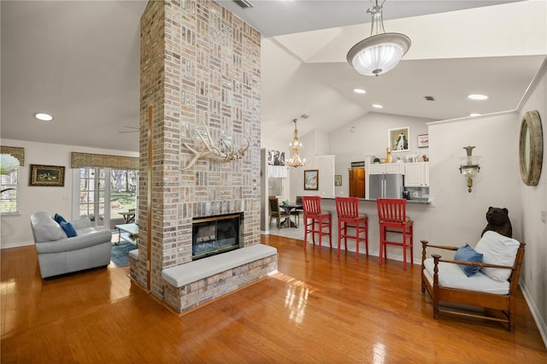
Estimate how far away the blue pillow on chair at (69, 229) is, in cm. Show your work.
Endpoints: (63, 221), (73, 237)
Actual size ≈ 29.4 cm
Size in the image = √((73 − 63)² + (237 − 221)²) = 19 px
Focal length ≈ 240 px
Depth = focal length × actual size ÷ size in the image = 240 × 29.4 ÷ 19 = 371.4 cm
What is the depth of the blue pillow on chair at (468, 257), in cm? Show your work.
Endpoints: (460, 247), (479, 272)
Actual size ≈ 31.6 cm
Size in the image = √((479 − 460)² + (272 − 247)²) = 31 px
Depth = focal length × actual size ÷ size in the image = 240 × 31.6 ÷ 31 = 244.6 cm
